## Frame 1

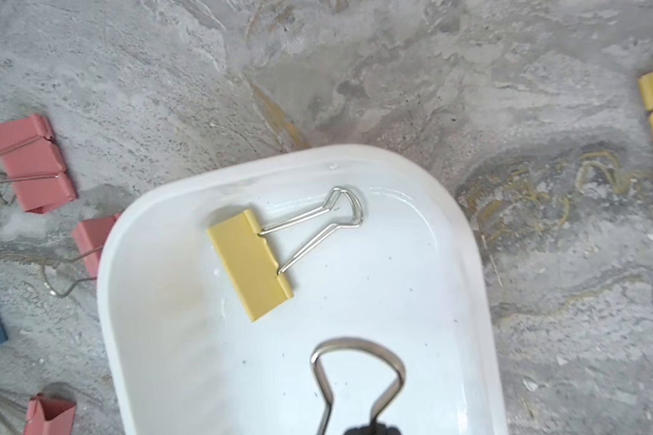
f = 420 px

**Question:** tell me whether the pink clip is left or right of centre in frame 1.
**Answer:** left

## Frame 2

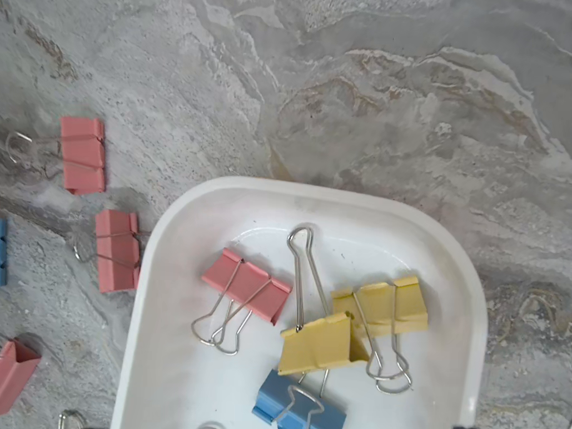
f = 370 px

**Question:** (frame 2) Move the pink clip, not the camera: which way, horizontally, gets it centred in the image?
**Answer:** right

